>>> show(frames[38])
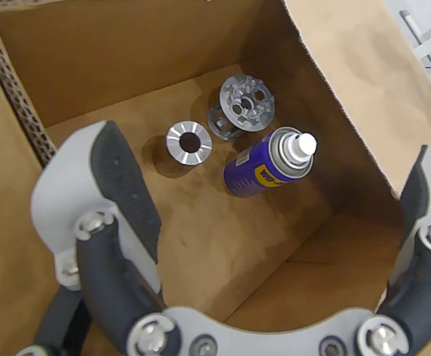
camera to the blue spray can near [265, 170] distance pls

9.7 inches.

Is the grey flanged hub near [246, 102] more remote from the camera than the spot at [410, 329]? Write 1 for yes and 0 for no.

1

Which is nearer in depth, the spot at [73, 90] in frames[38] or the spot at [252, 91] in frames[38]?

The spot at [73, 90] in frames[38].

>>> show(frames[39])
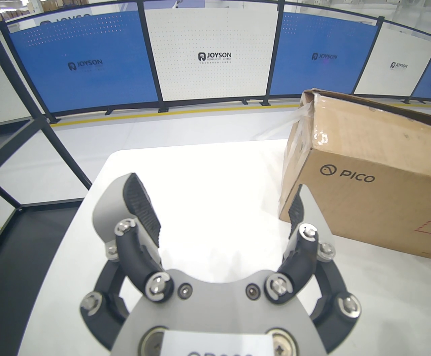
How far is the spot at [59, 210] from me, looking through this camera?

23.6 inches.

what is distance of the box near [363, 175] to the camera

7.4 inches.

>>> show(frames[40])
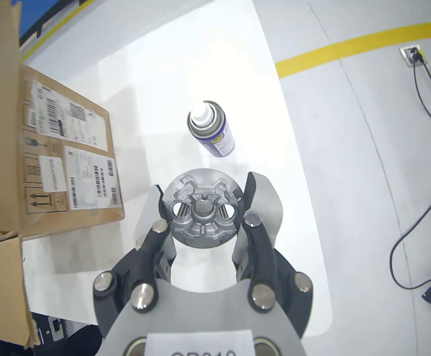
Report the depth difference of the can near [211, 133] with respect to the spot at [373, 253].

-19.7 inches.

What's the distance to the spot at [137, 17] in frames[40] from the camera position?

48.2 inches.

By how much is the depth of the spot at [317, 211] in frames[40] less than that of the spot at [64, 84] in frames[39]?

40.5 inches.

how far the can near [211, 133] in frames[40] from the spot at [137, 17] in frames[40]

69.8 inches.

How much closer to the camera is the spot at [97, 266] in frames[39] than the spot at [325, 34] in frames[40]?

21.5 inches.

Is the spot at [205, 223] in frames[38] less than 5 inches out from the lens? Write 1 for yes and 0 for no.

0

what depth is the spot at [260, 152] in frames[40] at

9.9 inches.

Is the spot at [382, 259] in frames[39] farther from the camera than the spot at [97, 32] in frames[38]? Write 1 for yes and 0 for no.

1

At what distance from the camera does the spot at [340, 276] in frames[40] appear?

28.1 inches.

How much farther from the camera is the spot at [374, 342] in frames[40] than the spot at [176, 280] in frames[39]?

23.1 inches.

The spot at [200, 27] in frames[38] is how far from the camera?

9.0 inches.

